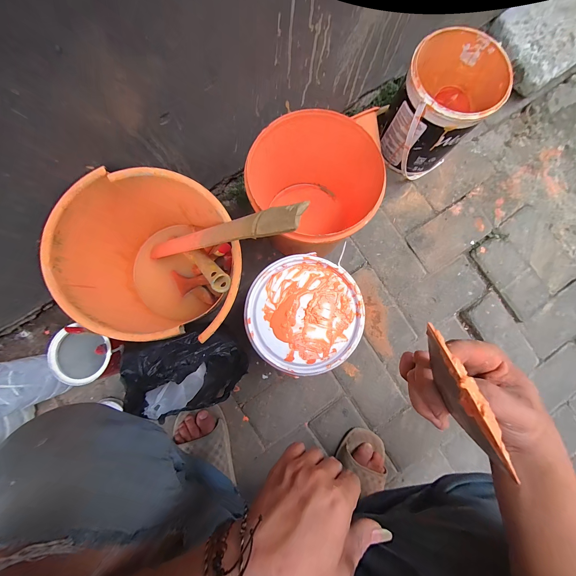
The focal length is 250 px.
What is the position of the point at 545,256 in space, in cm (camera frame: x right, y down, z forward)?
(62.2, -7.6, 60.0)

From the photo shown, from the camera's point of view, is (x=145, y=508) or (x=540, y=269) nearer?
(x=145, y=508)

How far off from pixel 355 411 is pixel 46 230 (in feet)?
2.006

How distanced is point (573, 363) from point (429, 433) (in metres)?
0.394

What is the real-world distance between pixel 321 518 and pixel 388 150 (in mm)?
670

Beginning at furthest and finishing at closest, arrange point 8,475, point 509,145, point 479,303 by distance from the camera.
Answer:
1. point 509,145
2. point 479,303
3. point 8,475

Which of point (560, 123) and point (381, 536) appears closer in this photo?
point (381, 536)

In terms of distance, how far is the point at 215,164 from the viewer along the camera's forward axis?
19.33 inches

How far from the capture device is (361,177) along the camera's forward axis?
1.763 feet

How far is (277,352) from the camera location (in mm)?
362

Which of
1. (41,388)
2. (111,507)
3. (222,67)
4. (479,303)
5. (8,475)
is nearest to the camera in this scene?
(8,475)

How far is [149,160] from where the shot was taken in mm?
384

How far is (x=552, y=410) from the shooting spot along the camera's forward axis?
590 mm

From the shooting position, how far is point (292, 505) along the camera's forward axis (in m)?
0.184

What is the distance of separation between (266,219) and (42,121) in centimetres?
26.8

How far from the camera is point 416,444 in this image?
1.819 feet

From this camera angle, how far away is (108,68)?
261 millimetres

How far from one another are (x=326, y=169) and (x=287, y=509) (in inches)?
21.45

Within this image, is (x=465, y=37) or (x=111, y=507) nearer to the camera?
(x=111, y=507)

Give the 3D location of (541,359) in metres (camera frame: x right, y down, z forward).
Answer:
(0.600, 0.169, 0.588)

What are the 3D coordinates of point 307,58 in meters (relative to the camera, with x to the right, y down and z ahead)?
(0.030, -0.362, 0.392)

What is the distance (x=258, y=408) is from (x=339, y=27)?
0.688m

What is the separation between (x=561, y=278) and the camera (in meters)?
0.600
